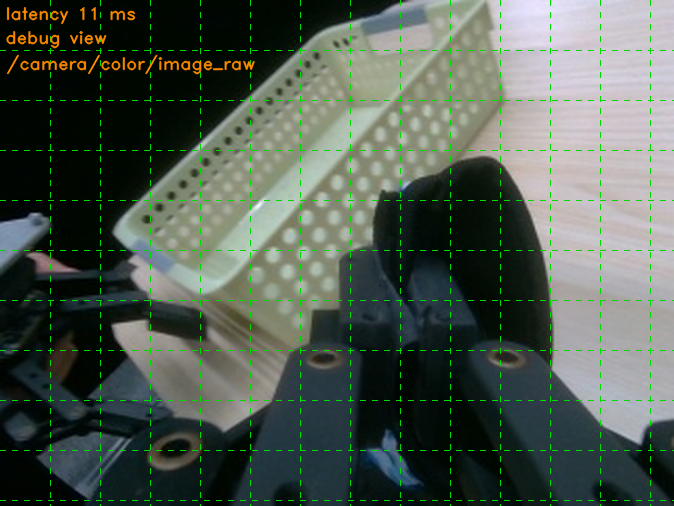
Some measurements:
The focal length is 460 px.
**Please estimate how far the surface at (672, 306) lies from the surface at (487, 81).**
0.218 metres

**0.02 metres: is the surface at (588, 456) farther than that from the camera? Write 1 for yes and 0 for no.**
1

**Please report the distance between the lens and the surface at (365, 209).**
0.298 metres

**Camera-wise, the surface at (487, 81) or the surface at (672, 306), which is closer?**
the surface at (672, 306)

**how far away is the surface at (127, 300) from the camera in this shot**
0.292 metres

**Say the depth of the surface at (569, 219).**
0.258 metres

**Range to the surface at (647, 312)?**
0.203 metres

